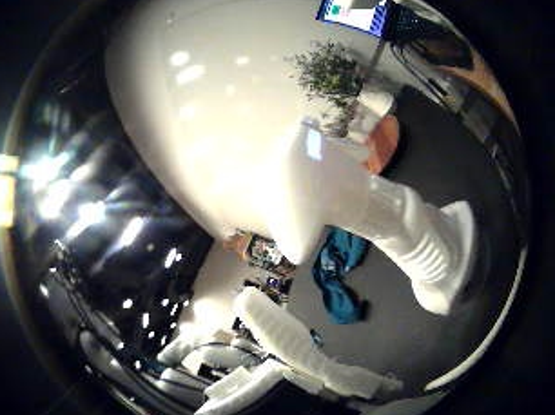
Q: Please estimate how far point (229,325) lies from point (341,249). I need it in m. Reply in plain English.
A: The vector from point (229,325) to point (341,249) has a length of 6.52m.
Q: Looking at this photo, what's the depth of point (374,156), in m? Reply in plain English.
A: From the lens, point (374,156) is about 0.43m away.
Q: Guess how far point (383,109) is from the lens. I need it in m. Reply in plain English.
A: Looking through the camera, point (383,109) is about 0.35m away.
Q: How do point (341,249) and point (265,234) compare, which is closer to the camera? Reply in plain English.
A: In this photo, of point (341,249) and point (265,234), the one closer to the camera is point (341,249).
Q: How far does the camera sit from point (242,250), in m? Reply in plain English.
A: Measured from the camera, point (242,250) is 2.60m away.
Q: Estimate the distance from the camera to point (229,325). I need it in m. Reply in plain English.
A: Point (229,325) is at a depth of 4.35m.
Q: Please estimate how far point (242,250) lies from point (178,290). I need it in m. Reply in plain English.
A: Point (178,290) lies at a distance from point (242,250) of about 4.54m.
Q: Report the depth value at point (178,290). I need it in m. Reply in plain English.
A: The depth of point (178,290) is 4.27m.
